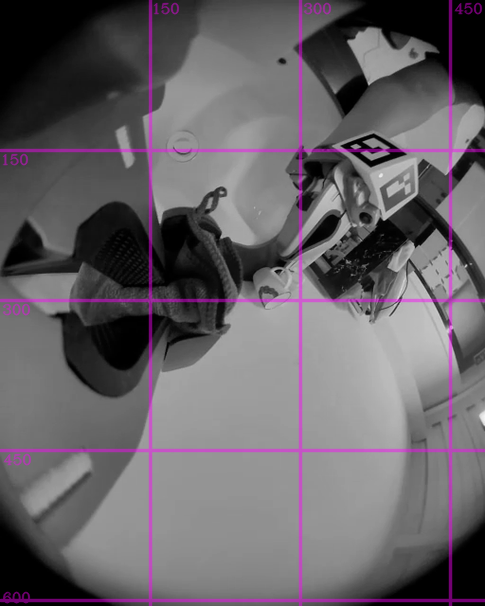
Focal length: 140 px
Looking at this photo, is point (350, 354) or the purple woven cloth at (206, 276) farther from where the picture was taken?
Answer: point (350, 354)
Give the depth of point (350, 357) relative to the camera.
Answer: 53.8 cm
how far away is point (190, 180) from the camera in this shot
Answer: 22.1 cm
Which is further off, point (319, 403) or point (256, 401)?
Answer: point (319, 403)
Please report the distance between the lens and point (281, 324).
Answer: 37.7 cm
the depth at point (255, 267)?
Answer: 35.9 cm
